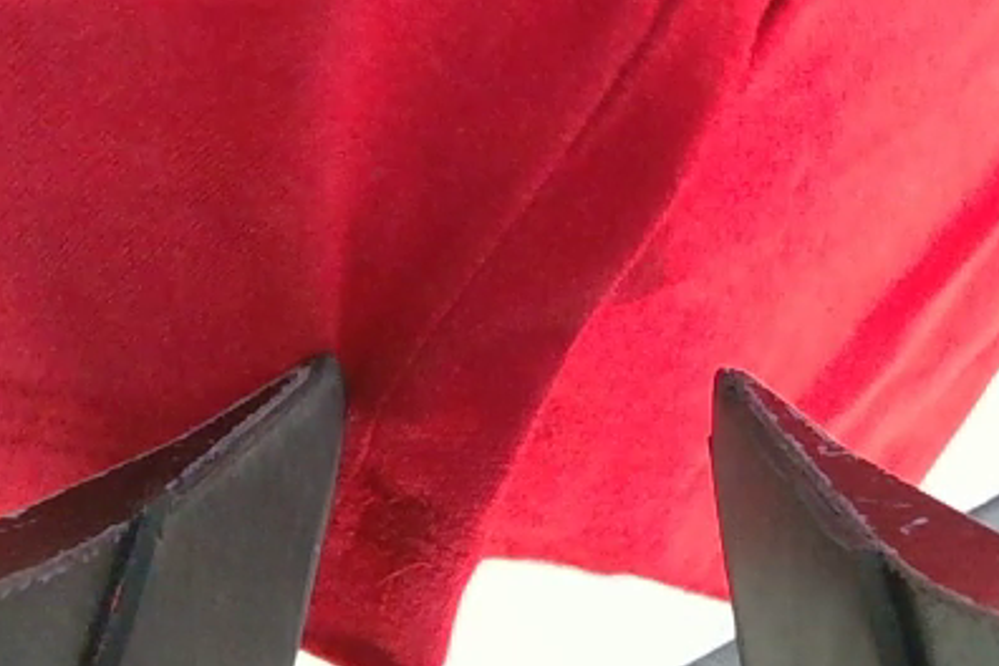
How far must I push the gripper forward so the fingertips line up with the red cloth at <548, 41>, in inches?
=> 1.2 inches or so.
